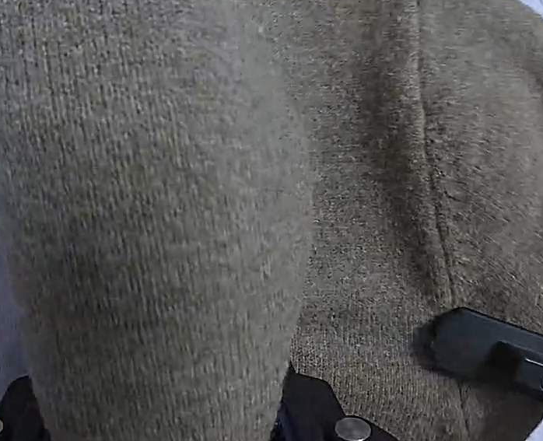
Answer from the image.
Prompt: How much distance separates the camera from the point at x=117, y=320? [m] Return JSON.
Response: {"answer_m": 0.070}

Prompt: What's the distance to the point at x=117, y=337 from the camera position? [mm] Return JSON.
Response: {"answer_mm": 70}

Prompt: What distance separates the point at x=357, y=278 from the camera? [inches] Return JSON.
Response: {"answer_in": 6.3}

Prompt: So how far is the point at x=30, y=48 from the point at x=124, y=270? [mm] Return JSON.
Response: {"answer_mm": 38}

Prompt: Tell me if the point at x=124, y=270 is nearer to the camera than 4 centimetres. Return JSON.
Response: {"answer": false}

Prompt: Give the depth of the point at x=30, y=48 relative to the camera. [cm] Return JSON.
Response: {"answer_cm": 6.4}

